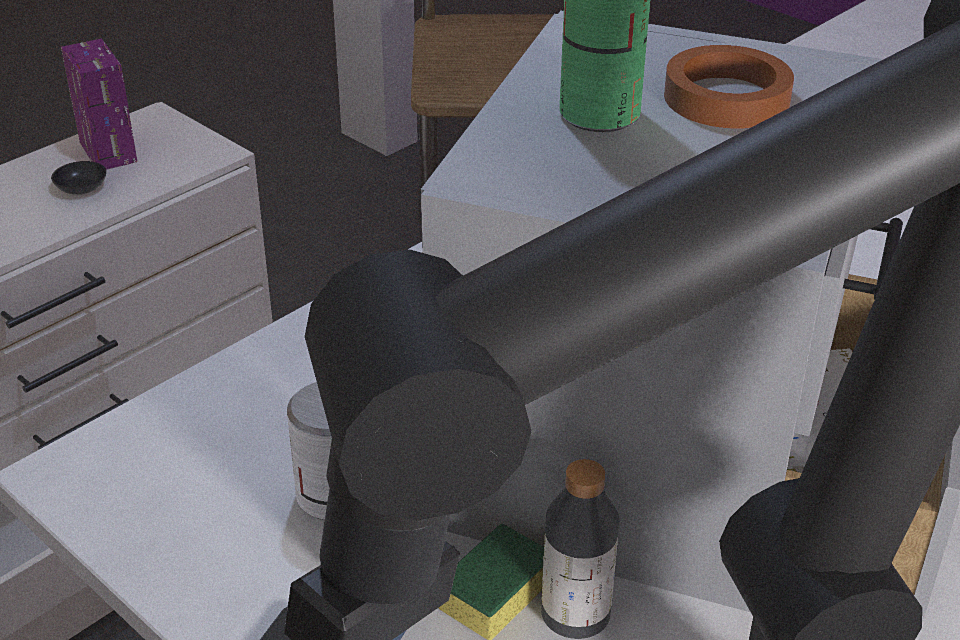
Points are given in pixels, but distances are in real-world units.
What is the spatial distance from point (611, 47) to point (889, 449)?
0.40 m

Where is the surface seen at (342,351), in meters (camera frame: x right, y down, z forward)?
(-0.068, 0.015, 0.657)

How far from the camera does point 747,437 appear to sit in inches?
39.91

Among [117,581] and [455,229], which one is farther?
[117,581]

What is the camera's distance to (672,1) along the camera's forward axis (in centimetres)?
407.3

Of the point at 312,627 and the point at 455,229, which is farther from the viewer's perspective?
the point at 455,229

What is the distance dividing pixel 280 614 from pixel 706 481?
366mm

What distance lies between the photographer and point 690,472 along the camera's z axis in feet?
3.46

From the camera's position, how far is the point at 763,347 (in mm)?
962

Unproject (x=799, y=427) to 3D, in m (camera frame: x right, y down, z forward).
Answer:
(0.244, 0.082, 1.020)

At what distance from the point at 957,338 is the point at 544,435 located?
1.376 feet

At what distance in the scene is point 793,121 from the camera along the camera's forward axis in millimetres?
658

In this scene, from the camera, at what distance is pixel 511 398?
640 mm

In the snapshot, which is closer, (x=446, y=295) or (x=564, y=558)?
(x=446, y=295)

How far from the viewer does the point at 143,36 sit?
3.86 meters

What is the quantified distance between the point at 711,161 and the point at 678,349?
345mm

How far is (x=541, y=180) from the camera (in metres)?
1.01
